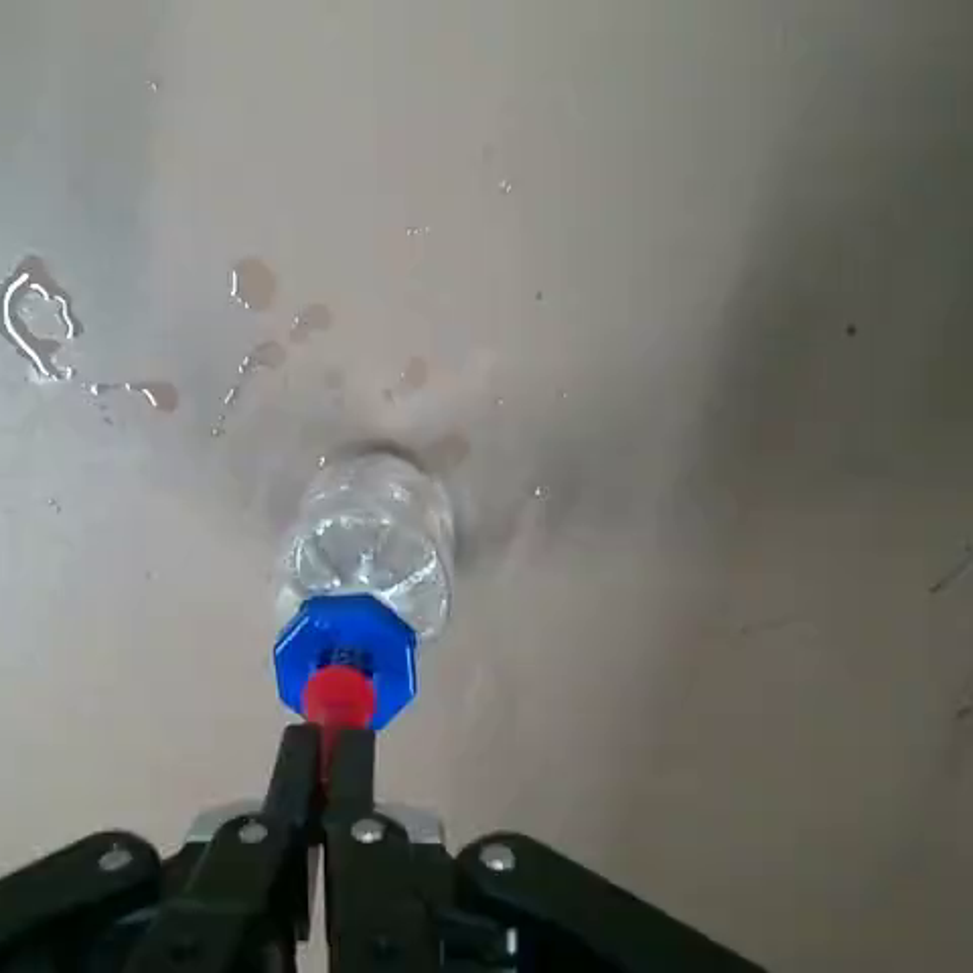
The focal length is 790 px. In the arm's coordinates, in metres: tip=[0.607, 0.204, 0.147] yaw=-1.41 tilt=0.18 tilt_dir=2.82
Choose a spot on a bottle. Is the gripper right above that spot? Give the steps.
Bottle: at (365, 566)
Where the gripper would land: (386, 530)
Offset right in the picture ≈ -0.001 m
Offset up in the picture ≈ 0.013 m, after correcting for the viewing angle (in raw pixels, the point is below the landing spot)
Picture right, in the arm's axes = (cos(yaw), sin(yaw)) = (cos(-1.41), sin(-1.41)) = (0.160, -0.987)
Picture up, in the arm's axes = (-sin(yaw), cos(yaw)) = (0.987, 0.160)
Move = offset right × picture right + offset up × picture up = -0.001 × (0.160, -0.987) + 0.013 × (0.987, 0.160) = (0.013, 0.003) m
New position = tip + move = (0.607, 0.204) + (0.013, 0.003) = (0.620, 0.207) m
Length of the move = √(0.013² + 0.003²) = 0.013 m
Lined up (within 0.02 m)? 0.013 < 0.02, so yes
